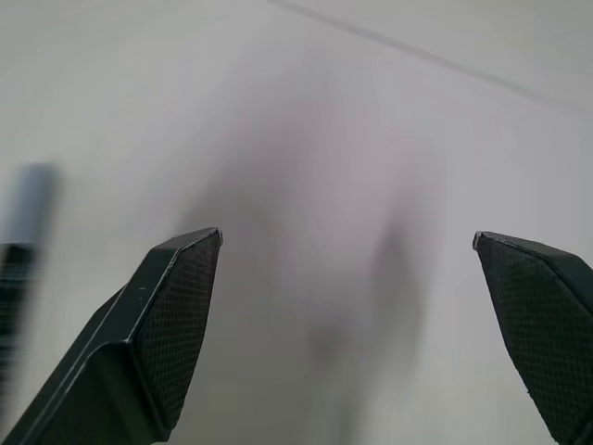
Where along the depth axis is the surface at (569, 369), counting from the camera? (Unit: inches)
2.6

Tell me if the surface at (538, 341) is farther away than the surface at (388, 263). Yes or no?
no

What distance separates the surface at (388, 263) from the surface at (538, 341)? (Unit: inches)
2.9

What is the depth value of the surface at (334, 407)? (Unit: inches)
4.7

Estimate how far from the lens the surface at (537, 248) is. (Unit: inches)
3.0

